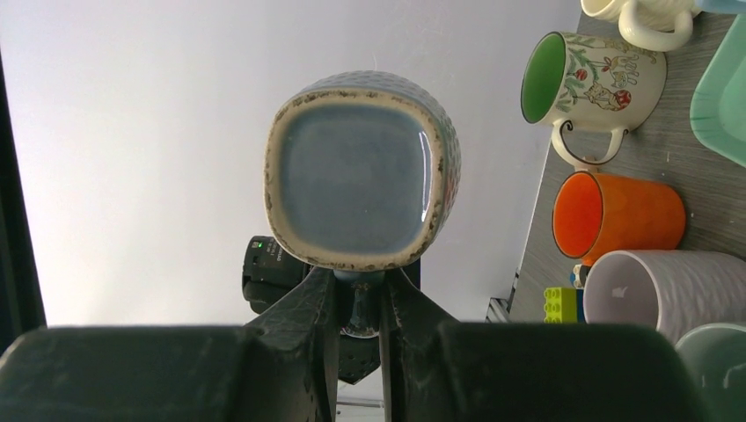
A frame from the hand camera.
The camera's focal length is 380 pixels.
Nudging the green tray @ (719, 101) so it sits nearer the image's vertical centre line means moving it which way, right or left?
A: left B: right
A
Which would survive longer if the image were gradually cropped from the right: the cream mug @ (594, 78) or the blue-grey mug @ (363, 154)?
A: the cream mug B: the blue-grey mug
B
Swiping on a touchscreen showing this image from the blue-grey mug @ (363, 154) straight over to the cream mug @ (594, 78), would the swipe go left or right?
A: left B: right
B
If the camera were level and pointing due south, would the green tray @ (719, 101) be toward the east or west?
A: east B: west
B
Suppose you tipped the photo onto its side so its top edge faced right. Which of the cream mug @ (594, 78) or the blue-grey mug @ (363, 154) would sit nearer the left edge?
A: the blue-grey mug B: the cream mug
A
